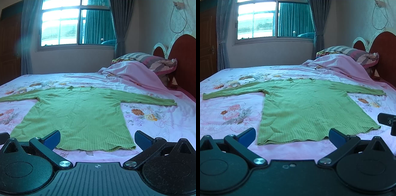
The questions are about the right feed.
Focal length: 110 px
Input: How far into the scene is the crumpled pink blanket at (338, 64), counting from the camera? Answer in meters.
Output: Somewhere near 0.94 meters.
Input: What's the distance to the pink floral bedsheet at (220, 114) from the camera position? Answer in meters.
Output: The pink floral bedsheet at (220, 114) sits about 0.34 meters away.
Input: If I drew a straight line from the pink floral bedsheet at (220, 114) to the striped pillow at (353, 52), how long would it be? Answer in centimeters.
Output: It's about 118 centimeters.
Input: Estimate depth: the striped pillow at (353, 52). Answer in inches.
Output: 38 inches or so.
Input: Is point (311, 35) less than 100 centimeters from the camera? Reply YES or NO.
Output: NO
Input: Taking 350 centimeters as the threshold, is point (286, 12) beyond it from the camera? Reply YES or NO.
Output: NO
